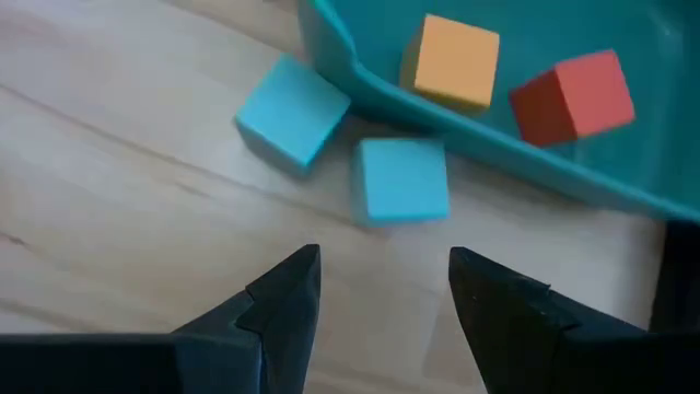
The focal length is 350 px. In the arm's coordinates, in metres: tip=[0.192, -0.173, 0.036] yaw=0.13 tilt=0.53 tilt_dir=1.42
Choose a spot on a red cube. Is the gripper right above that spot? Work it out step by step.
Red cube: at (570, 97)
Where the gripper would land: (362, 258)
Error right in the image ≈ 0.074 m
Error up in the image ≈ 0.061 m
Image right, in the arm's axes = (cos(yaw), sin(yaw)) = (cos(0.13), sin(0.13)) = (0.992, 0.130)
Image up, in the arm's axes = (-sin(yaw), cos(yaw)) = (-0.130, 0.992)
Move = error right × image right + error up × image up = 0.074 × (0.992, 0.130) + 0.061 × (-0.130, 0.992) = (0.065, 0.070) m
Target = tip + move = (0.192, -0.173) + (0.065, 0.070) = (0.257, -0.103) m
Distance to move = √(0.065² + 0.070²) = 0.096 m
Lined up (within 0.02 m)? 0.096 ≥ 0.02, so no
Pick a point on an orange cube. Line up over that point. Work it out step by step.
Orange cube: at (451, 62)
Where the gripper would land: (362, 258)
Error right in the image ≈ 0.027 m
Error up in the image ≈ 0.072 m
Image right, in the arm's axes = (cos(yaw), sin(yaw)) = (cos(0.13), sin(0.13)) = (0.992, 0.130)
Image up, in the arm's axes = (-sin(yaw), cos(yaw)) = (-0.130, 0.992)
Move = error right × image right + error up × image up = 0.027 × (0.992, 0.130) + 0.072 × (-0.130, 0.992) = (0.017, 0.075) m
Target = tip + move = (0.192, -0.173) + (0.017, 0.075) = (0.209, -0.098) m
Distance to move = √(0.017² + 0.075²) = 0.077 m
Lined up before moving (within 0.02 m)? 0.077 ≥ 0.02, so no
